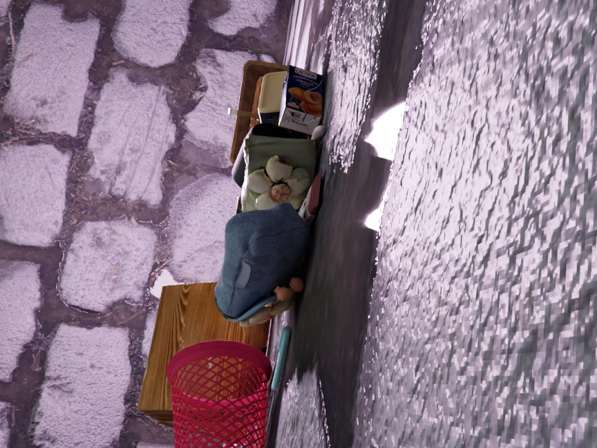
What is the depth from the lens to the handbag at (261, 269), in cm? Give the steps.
Edges: (265, 209), (246, 321)
True size across the view ≈ 15.9 cm
Apparent size = √((265 − 246)² + (321 − 209)²) = 114 px
Focal length ≈ 630 px
Depth = focal length × true size / apparent size = 630 × 15.9 / 114 = 87.9 cm
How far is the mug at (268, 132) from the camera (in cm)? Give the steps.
Edges: (233, 179), (286, 129)
True size across the view ≈ 12.2 cm
Apparent size = √((286 − 233)² + (179 − 129)²) = 73 px
Depth = focal length × true size / apparent size = 630 × 12.2 / 73 = 105.3 cm
